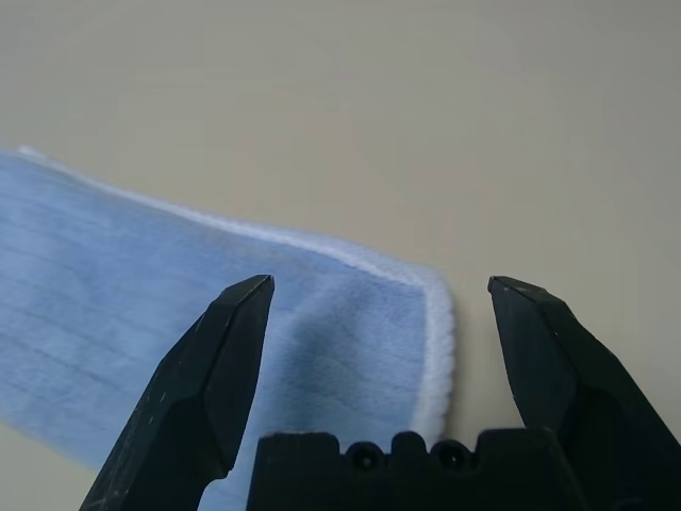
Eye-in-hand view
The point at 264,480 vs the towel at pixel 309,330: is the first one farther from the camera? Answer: No.
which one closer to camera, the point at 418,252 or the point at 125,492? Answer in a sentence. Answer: Between the point at 418,252 and the point at 125,492, the lens is nearest to the point at 125,492.
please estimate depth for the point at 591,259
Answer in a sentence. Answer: Looking through the camera, the point at 591,259 is about 7 inches away.
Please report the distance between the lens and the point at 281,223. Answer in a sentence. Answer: The distance between the camera and the point at 281,223 comes out to 8 inches.
